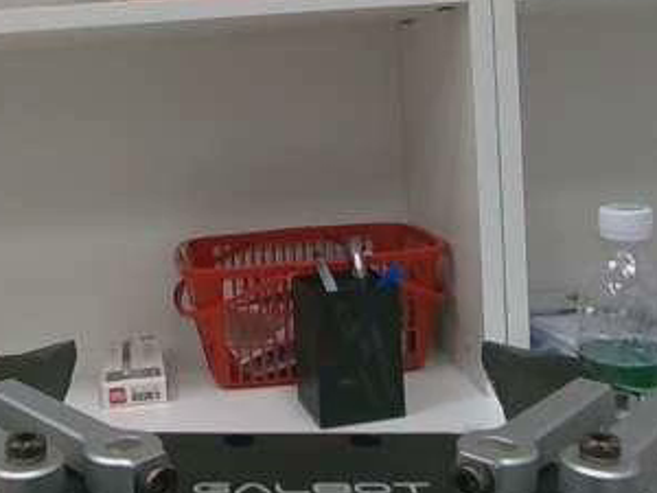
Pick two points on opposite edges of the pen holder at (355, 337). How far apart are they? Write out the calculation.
Physical size: about 8.9 cm
Opposite edges: (294, 337), (404, 337)
Size in the image = 404 - 294 = 110 px
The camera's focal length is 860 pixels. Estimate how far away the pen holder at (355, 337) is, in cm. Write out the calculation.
Distance = focal length * physical size / size in the image = 860 * 8.9 / 110 = 69.6 cm
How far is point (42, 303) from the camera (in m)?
0.928
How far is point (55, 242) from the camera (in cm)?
92.3
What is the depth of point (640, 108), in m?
0.948
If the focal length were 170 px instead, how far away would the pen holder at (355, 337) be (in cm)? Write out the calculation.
Distance = focal length * physical size / size in the image = 170 * 8.9 / 110 = 13.8 cm
